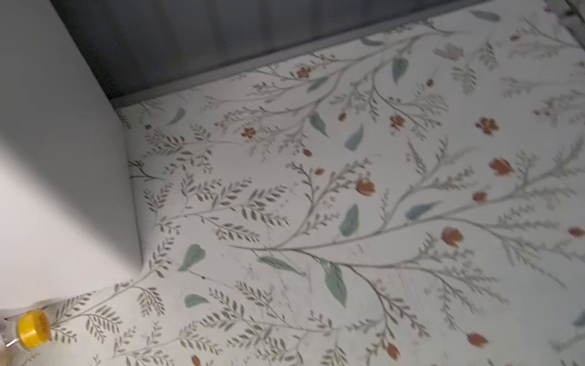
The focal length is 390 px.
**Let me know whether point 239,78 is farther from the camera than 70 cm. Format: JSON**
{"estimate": false}

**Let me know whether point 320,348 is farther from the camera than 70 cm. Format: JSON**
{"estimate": false}

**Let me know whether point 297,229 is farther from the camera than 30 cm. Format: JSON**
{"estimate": true}

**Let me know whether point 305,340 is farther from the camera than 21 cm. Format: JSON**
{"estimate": true}

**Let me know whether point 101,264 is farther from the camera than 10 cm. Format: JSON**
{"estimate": true}

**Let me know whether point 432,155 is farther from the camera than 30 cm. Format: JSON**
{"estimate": true}

